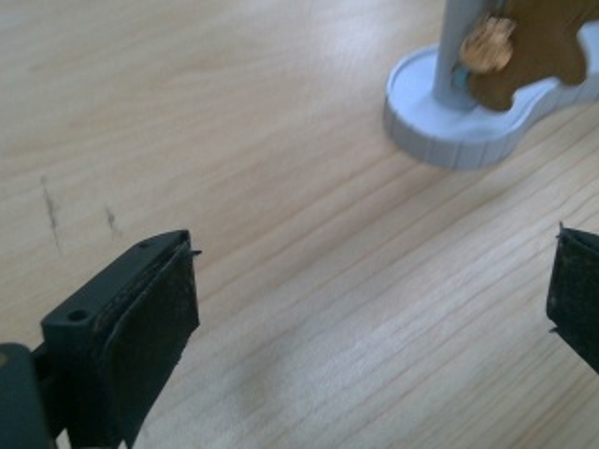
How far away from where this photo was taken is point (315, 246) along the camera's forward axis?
0.487 feet

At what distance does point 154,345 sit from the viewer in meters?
0.07

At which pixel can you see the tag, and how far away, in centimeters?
(532,45), 12.1 centimeters

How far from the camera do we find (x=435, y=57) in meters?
0.17

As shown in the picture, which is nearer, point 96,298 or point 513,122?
point 96,298

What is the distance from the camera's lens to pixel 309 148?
17.2 cm

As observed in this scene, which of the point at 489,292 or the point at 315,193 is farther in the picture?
the point at 315,193

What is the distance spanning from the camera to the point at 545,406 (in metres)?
0.11

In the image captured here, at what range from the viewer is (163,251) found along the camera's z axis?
81 mm

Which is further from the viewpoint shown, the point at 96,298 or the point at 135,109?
the point at 135,109

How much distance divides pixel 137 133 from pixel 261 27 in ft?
0.29

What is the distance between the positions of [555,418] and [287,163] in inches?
4.99

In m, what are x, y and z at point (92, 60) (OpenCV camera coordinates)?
(-0.108, -0.086, 0.220)

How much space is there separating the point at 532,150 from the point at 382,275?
8.3 centimetres

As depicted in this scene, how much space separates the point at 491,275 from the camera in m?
0.13

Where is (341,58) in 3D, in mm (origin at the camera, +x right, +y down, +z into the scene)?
(21, -82, 199)

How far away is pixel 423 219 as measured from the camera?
0.15 metres

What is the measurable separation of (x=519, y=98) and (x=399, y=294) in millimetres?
94
